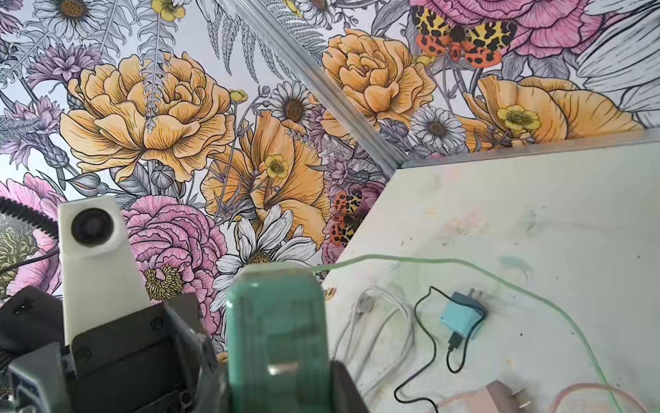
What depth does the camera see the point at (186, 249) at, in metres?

Approx. 0.699m

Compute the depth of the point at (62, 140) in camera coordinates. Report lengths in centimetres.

Approx. 57.2cm

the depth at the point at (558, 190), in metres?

Approx. 0.504m

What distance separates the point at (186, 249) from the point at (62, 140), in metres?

Approx. 0.332m

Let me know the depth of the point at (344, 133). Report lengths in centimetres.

Approx. 87.8cm

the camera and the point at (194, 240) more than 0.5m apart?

Yes

